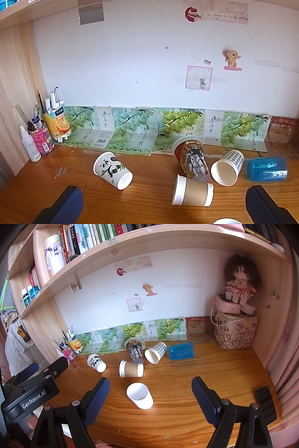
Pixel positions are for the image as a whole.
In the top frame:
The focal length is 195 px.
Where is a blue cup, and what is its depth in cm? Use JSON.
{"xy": [267, 169], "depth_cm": 44.8}
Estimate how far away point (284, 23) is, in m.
0.40
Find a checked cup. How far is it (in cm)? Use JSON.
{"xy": [227, 167], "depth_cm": 46.4}
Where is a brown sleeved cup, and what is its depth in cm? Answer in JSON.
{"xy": [192, 194], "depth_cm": 40.1}
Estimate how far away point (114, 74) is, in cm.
57.6
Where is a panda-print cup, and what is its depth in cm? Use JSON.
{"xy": [113, 170], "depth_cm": 46.3}
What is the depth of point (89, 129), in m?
0.71
